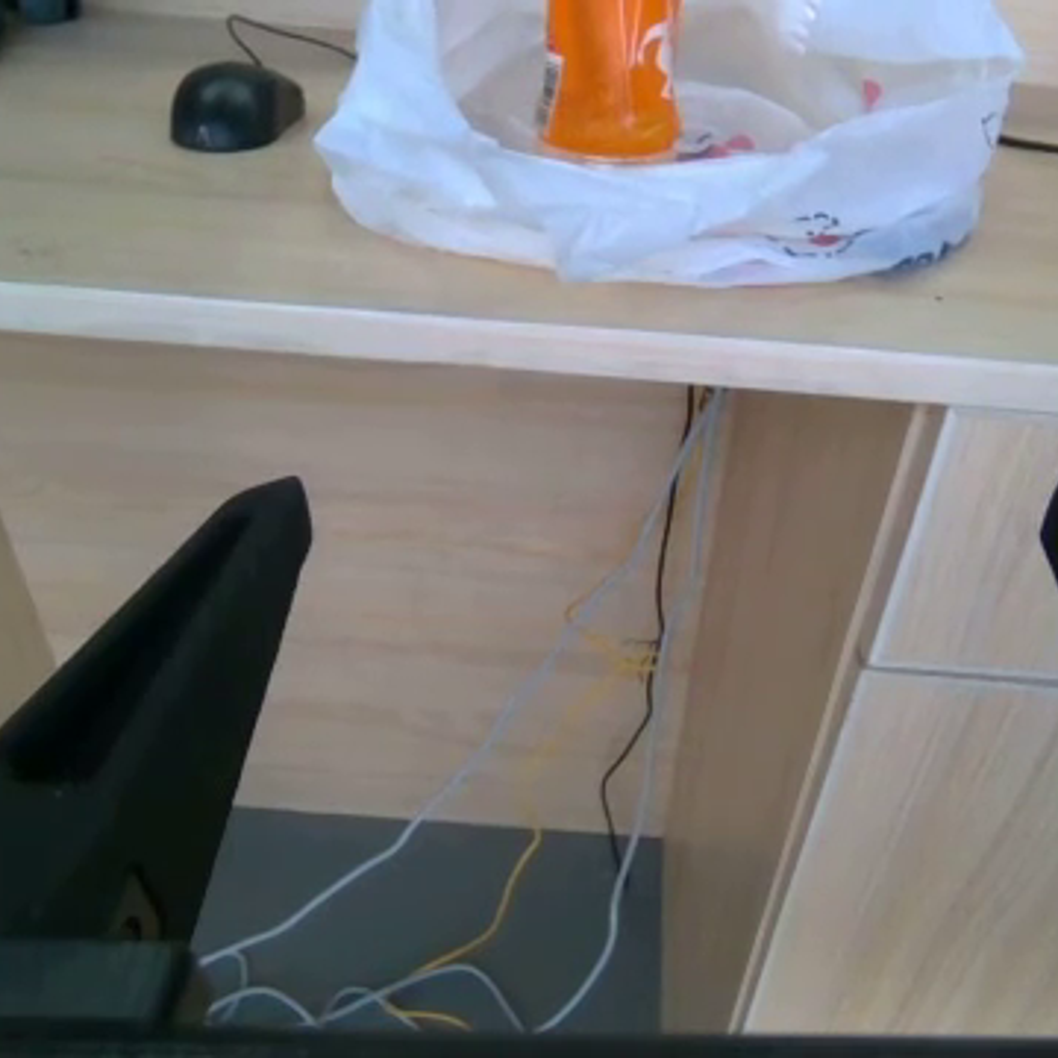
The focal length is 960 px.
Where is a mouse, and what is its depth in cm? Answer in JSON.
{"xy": [239, 104], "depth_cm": 46.7}
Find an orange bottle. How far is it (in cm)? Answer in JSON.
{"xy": [609, 107], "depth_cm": 42.2}
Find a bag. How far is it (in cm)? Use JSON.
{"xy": [839, 89], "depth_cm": 48.8}
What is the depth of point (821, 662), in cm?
47.4
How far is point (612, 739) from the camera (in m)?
1.111
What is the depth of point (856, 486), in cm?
43.4
